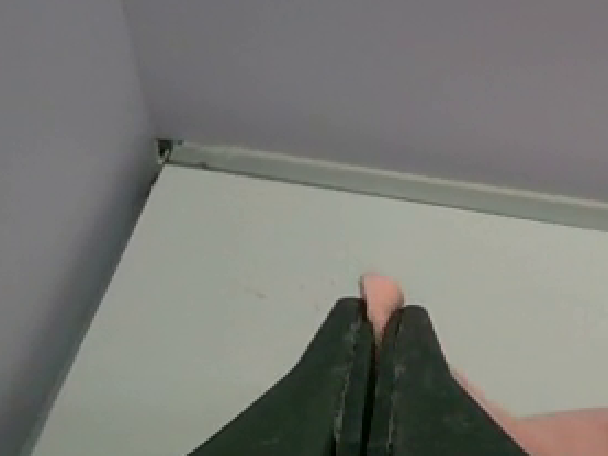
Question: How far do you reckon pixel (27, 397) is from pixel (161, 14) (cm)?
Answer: Looks like 34.2 cm.

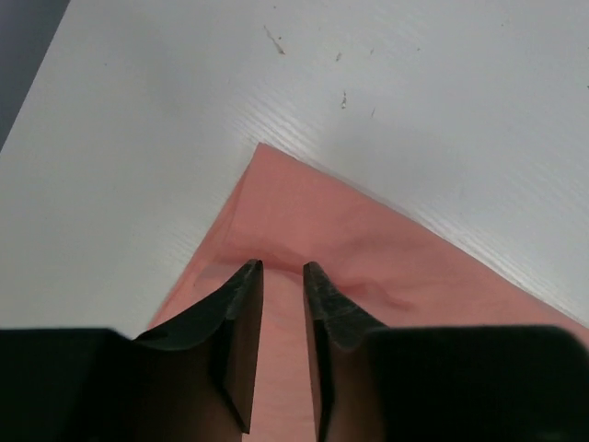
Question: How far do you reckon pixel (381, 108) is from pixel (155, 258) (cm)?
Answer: Looks like 18.3 cm.

